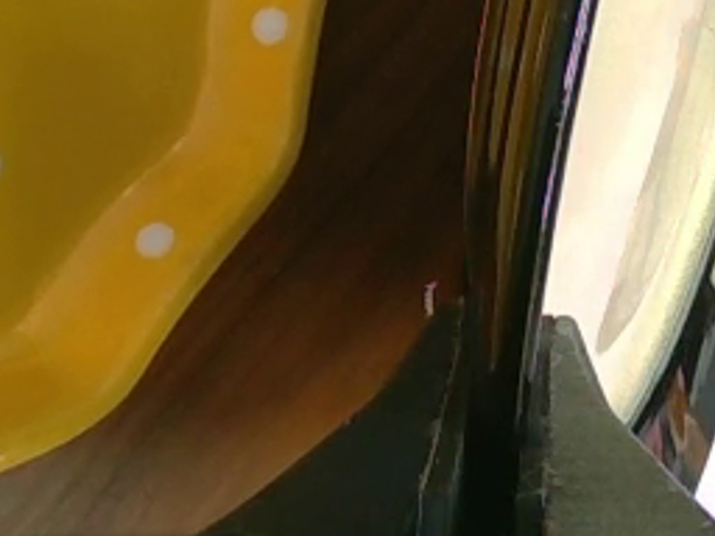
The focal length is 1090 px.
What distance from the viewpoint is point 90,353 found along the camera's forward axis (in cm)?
18.6

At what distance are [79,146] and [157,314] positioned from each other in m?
0.030

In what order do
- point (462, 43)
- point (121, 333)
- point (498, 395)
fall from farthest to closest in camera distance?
1. point (462, 43)
2. point (121, 333)
3. point (498, 395)

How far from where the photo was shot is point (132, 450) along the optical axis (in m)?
0.239

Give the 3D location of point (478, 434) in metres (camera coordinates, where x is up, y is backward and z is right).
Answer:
(-0.015, -0.099, 0.011)

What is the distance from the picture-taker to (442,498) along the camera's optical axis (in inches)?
3.50

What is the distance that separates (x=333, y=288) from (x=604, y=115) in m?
0.108

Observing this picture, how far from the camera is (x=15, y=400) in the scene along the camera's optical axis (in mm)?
180

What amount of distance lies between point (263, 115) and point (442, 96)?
9.0cm

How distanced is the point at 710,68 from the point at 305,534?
0.518 ft

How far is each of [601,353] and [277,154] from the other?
0.069m

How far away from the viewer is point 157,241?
0.631 feet

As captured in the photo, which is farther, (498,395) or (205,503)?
(205,503)

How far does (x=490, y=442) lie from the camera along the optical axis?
9.7 centimetres

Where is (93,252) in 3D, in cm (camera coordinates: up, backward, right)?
(0.3, -19.2, -4.2)

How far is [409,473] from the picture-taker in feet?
0.299

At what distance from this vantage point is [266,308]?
9.99 inches

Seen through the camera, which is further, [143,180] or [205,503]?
[205,503]

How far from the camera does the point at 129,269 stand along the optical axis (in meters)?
0.191

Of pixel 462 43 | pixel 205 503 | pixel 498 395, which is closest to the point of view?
pixel 498 395

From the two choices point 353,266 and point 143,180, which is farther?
point 353,266

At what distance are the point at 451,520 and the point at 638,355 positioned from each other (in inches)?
5.83

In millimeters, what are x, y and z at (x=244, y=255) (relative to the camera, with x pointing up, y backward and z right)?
(3, -247, -24)
